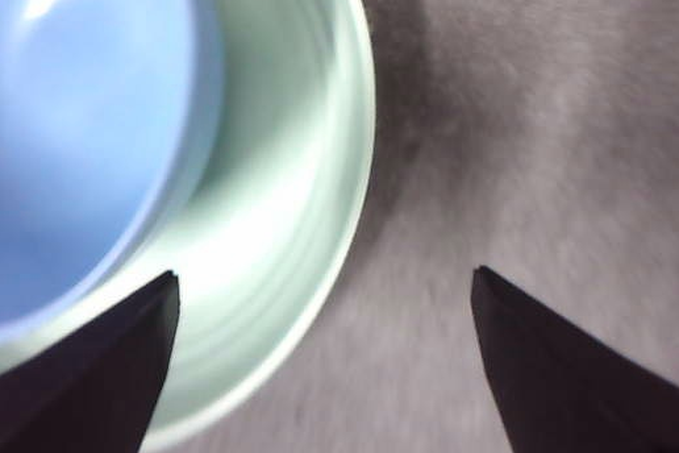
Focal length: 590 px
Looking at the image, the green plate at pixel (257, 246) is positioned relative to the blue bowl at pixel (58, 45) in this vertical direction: down.
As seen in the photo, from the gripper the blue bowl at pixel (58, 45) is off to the left.
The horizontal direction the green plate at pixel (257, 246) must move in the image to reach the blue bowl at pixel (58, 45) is left.
